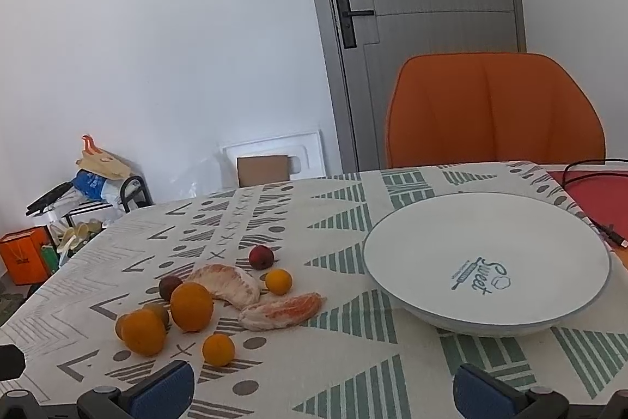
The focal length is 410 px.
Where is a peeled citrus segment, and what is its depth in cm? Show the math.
Position in the image: (284, 312)
Opposite edges: (239, 322), (321, 305)
Size in the image = sqrt((321 - 239)**2 + (322 - 305)**2) = 84 px
Physical size ~ 6.7 cm
Distance = focal length * physical size / size in the image = 410 * 6.7 / 84 = 32.7 cm
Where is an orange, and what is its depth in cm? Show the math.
Position in the image: (190, 299)
Opposite edges: (191, 282), (191, 332)
Size in the image = 332 - 282 = 50 px
Physical size ~ 4.2 cm
Distance = focal length * physical size / size in the image = 410 * 4.2 / 50 = 34.4 cm
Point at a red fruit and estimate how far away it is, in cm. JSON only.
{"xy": [260, 255], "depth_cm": 39.3}
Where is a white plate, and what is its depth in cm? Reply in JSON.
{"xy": [474, 263], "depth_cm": 34.1}
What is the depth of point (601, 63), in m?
0.893
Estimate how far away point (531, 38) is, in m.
1.326
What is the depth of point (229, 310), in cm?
35.3
